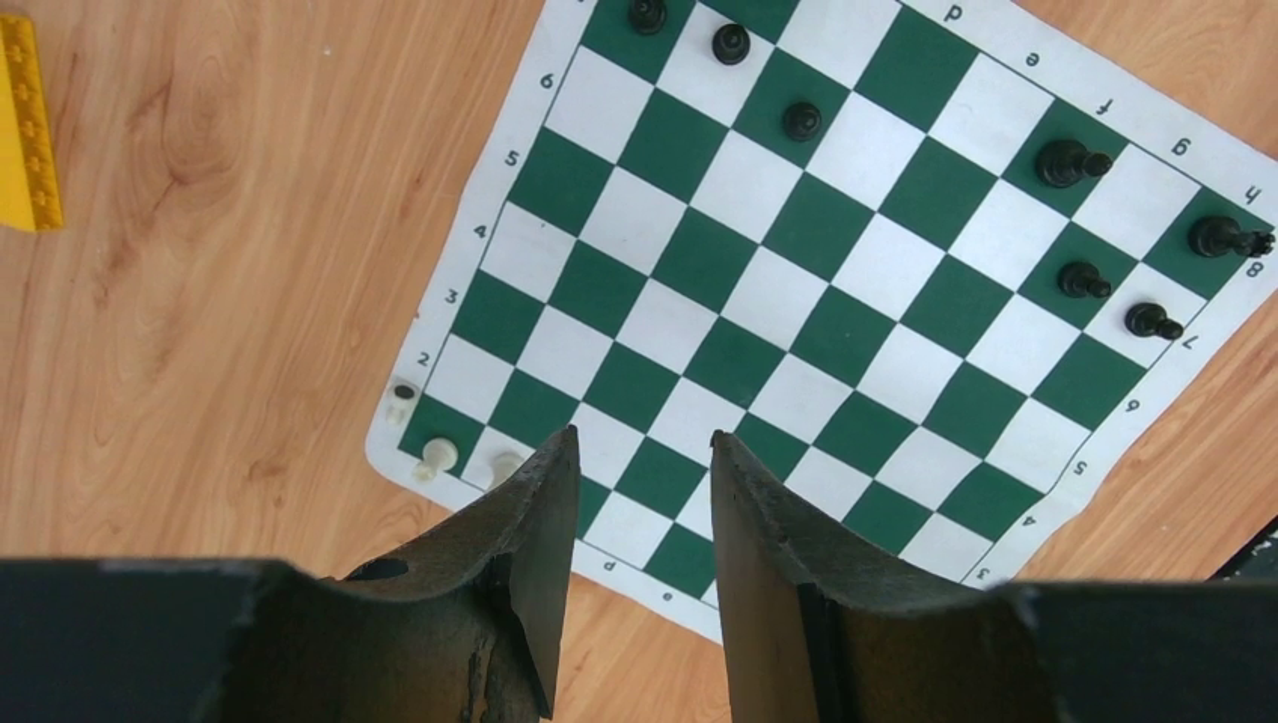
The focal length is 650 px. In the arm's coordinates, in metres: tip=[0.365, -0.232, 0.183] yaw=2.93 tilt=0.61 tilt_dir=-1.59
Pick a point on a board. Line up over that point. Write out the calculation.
Board: at (707, 277)
Spot straight below the gripper: (691, 305)
Gap right in the image ≈ 0.007 m
Gap up in the image ≈ 0.013 m
Image right, in the arm's axes = (cos(yaw), sin(yaw)) = (cos(2.93), sin(2.93)) = (-0.978, 0.210)
Image up, in the arm's axes = (-sin(yaw), cos(yaw)) = (-0.210, -0.978)
Move = gap right * image right + gap up * image up = 0.007 * (-0.978, 0.210) + 0.013 * (-0.210, -0.978) = (-0.010, -0.011) m
Goal = tip + move = (0.365, -0.232) + (-0.010, -0.011) = (0.355, -0.243) m
Length of the move = sqrt((-0.010)^2 + (-0.011)^2) = 0.015 m
Lined up already (within 0.02 m)? 0.015 < 0.02, so yes
